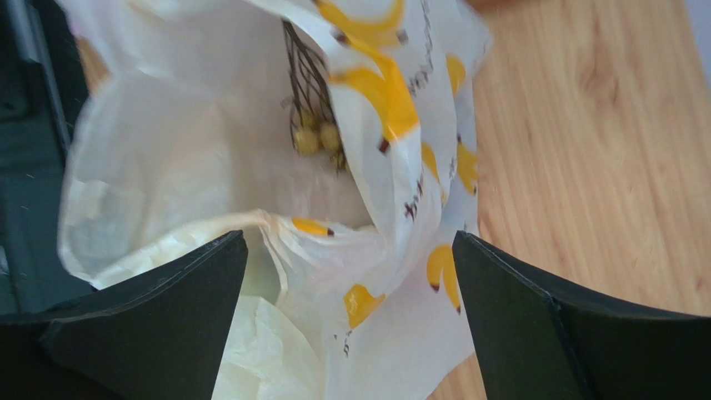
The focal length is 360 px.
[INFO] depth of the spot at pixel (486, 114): 16 in
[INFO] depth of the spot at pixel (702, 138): 18 in
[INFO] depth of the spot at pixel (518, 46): 16 in
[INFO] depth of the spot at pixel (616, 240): 17 in
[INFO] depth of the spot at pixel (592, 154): 17 in
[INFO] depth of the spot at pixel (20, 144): 13 in
